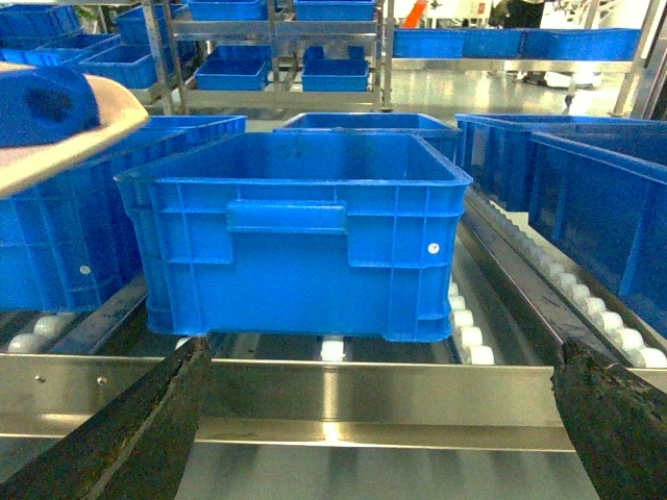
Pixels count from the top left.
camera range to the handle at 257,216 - 35.7 cm
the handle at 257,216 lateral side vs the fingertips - Left
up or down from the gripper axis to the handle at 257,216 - Down
